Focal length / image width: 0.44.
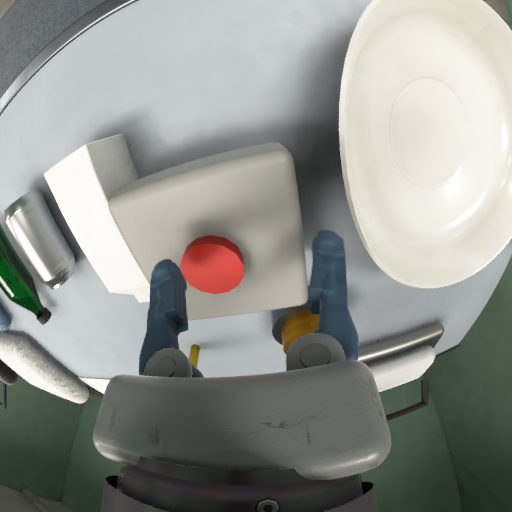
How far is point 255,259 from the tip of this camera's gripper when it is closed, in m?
0.03

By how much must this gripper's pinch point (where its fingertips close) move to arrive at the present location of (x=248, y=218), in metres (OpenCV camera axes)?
(0.001, -0.026, 0.014)

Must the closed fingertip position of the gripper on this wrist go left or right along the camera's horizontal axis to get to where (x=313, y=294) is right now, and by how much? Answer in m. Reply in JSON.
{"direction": "right", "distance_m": 0.029}

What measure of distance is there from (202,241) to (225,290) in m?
0.04

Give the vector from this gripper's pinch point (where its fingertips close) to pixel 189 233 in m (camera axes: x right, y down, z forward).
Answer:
(-0.037, -0.017, 0.019)

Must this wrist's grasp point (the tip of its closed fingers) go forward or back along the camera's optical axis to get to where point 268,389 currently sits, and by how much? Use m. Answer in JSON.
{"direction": "back", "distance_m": 0.081}

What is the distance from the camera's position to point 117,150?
153 millimetres

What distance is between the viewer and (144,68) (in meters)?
0.13

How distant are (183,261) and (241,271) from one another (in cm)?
3.9

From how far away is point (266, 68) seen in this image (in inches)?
5.40

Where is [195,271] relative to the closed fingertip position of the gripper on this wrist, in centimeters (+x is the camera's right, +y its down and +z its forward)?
(-3.5, 0.8, 2.5)

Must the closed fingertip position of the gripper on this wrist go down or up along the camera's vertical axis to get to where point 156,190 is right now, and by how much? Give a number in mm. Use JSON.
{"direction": "up", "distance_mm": 43}

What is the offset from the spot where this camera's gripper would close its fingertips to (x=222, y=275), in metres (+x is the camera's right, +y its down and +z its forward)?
(-0.017, 0.011, 0.027)

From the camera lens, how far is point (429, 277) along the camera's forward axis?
0.18 metres

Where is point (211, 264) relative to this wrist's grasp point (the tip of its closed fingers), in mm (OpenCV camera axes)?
(-23, 3, 22)

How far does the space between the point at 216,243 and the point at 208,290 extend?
0.132 feet

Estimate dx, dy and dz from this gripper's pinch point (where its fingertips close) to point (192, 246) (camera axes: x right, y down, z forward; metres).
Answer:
(-0.034, -0.008, 0.014)

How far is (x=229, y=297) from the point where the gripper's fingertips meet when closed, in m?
0.06

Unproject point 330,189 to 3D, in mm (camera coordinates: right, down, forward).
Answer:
(72, -64, 202)

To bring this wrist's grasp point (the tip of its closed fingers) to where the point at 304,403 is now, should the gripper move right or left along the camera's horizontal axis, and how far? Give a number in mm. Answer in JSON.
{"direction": "right", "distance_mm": 16}
